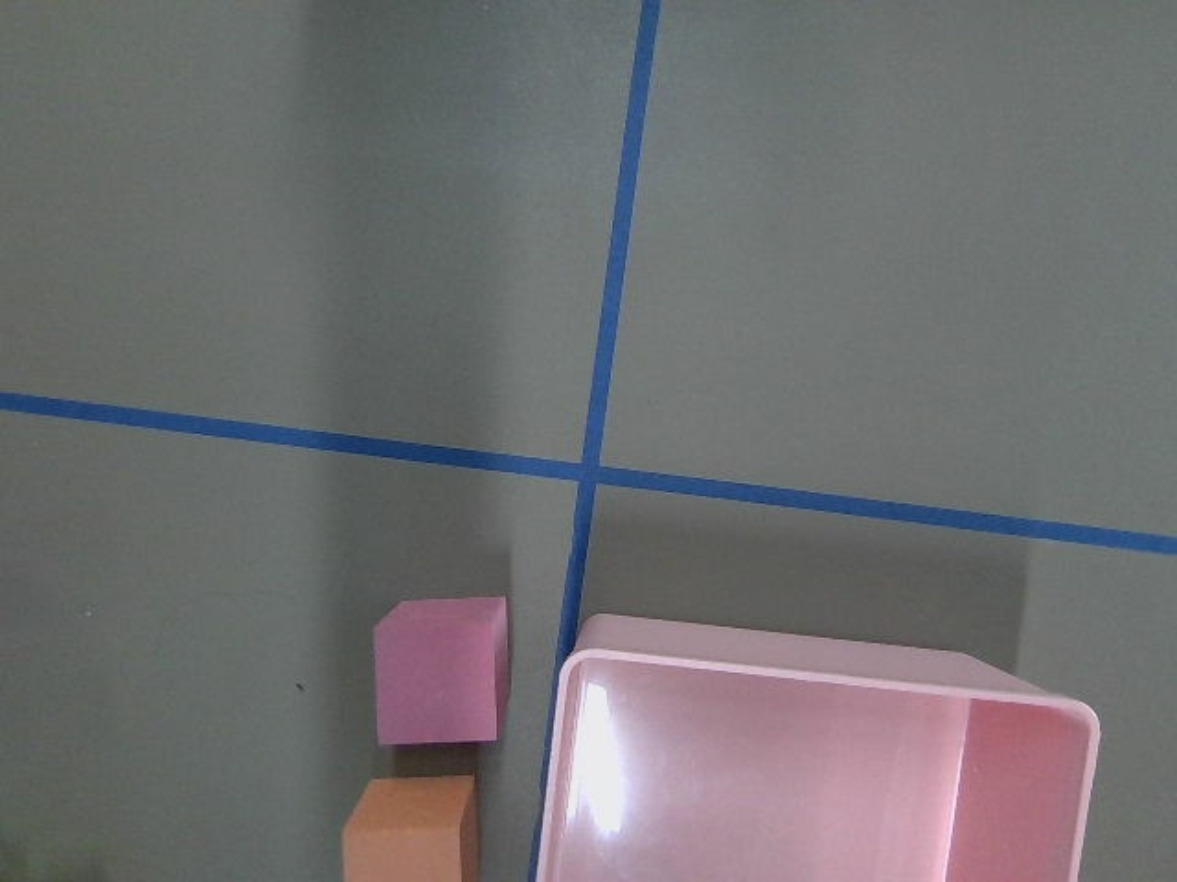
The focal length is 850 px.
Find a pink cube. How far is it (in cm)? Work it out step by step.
Location: (444, 675)
Endpoints: (439, 599), (444, 740)
Apparent size = sqrt((444 - 439)**2 + (740 - 599)**2) = 141 px
Real size ~ 7.4 cm
Depth = focal length * real size / apparent size = 850 * 7.4 / 141 = 44.6 cm
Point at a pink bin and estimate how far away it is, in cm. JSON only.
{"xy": [725, 754], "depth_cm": 48.7}
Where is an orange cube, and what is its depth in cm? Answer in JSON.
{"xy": [411, 831], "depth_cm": 42.5}
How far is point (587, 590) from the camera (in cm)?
48.3
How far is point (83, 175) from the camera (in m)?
0.469
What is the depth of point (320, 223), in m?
0.471
